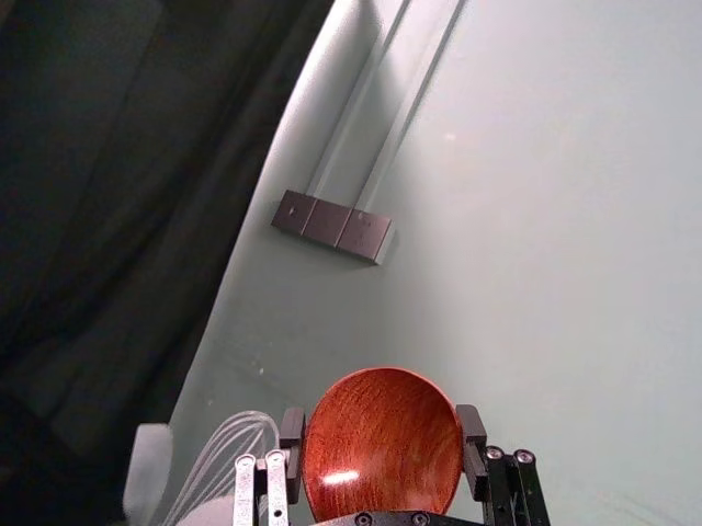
Q1. Which is nearer in depth, point column 555, row 155 or point column 647, row 471? Tell me briefly.
A1. Point column 647, row 471.

Q2. Which is nearer in depth, point column 371, row 242 or point column 317, row 65? Tell me briefly.
A2. Point column 371, row 242.

Q3. Which is nearer in depth, point column 416, row 247 or point column 510, row 344? Tell me briefly.
A3. Point column 510, row 344.

